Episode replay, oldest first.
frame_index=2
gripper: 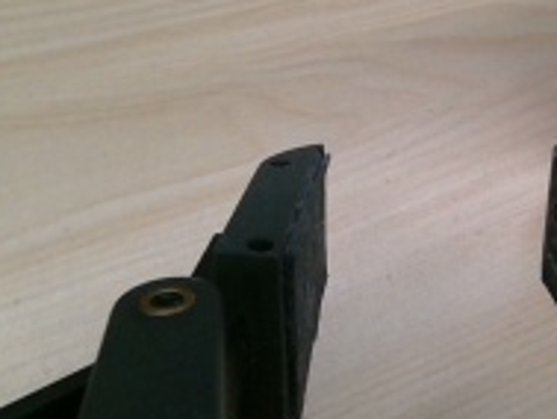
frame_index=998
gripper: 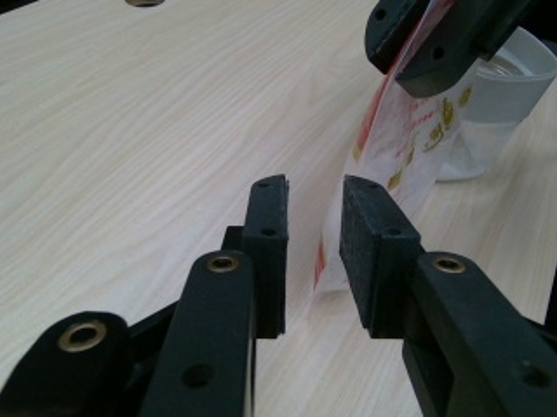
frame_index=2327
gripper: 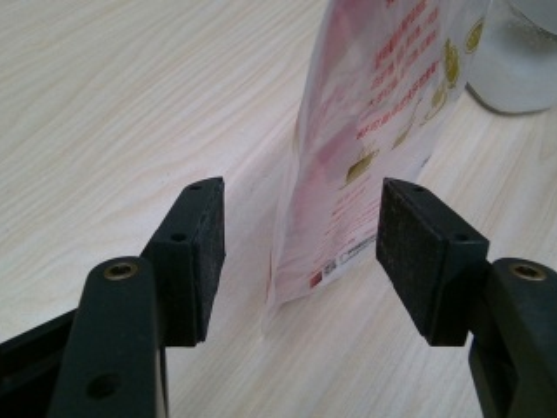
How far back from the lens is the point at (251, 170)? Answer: 24 centimetres
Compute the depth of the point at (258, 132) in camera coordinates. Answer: 26 centimetres
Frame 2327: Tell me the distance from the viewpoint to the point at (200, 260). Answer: 8 centimetres
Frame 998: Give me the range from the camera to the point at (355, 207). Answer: 10 centimetres
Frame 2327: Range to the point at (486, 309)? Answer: 8 centimetres
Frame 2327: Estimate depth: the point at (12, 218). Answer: 21 centimetres
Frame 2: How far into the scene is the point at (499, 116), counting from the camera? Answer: 19 centimetres
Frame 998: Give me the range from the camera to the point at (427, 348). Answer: 8 centimetres
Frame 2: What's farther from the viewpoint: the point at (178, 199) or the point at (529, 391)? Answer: the point at (178, 199)
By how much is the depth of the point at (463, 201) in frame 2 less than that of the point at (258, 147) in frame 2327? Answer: 8 centimetres
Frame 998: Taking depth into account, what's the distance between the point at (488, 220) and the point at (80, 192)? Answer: 31 centimetres
